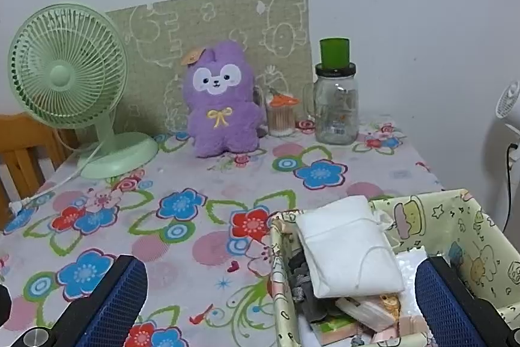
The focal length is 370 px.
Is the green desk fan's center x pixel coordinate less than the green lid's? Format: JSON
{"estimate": "yes"}
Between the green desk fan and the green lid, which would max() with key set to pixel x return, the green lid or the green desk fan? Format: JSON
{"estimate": "the green lid"}
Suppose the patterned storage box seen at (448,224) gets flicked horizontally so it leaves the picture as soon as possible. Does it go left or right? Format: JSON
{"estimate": "right"}
